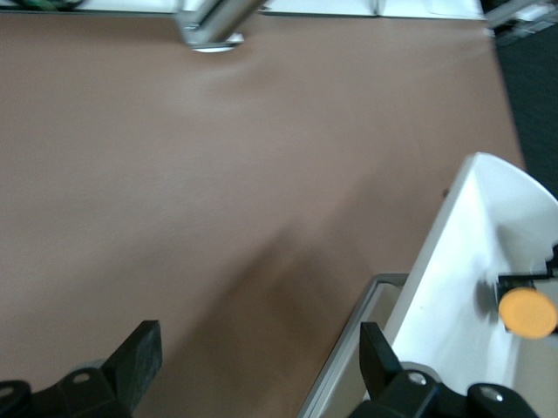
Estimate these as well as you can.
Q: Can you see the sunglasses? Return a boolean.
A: false
